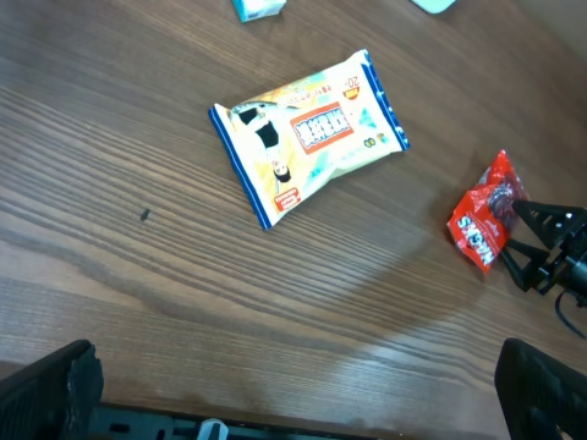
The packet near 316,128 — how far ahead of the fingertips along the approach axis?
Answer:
367 mm.
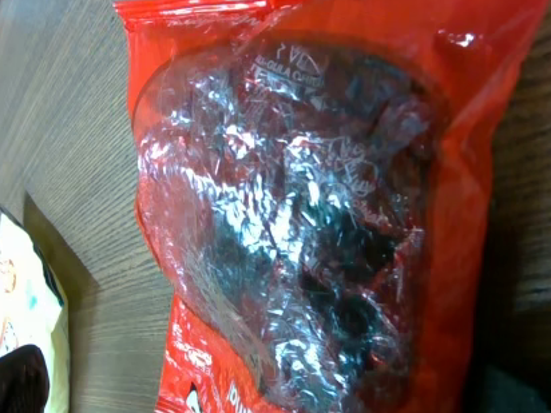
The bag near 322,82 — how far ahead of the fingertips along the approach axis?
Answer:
5 mm.
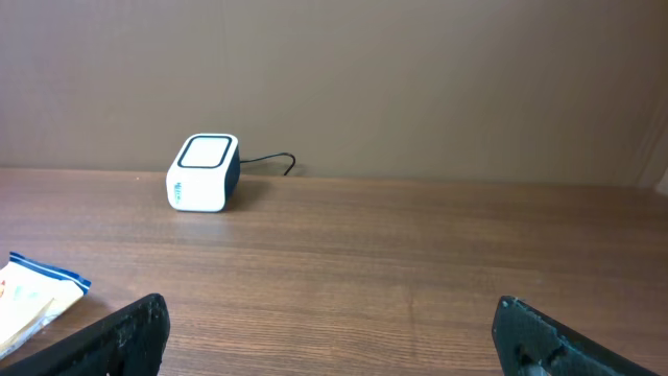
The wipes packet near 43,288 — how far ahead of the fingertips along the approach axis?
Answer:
172 mm.
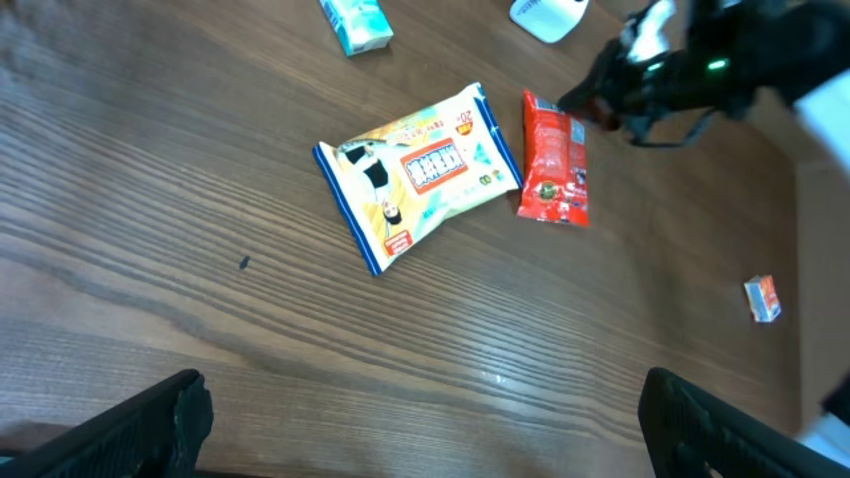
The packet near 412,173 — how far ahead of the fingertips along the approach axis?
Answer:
353 mm.
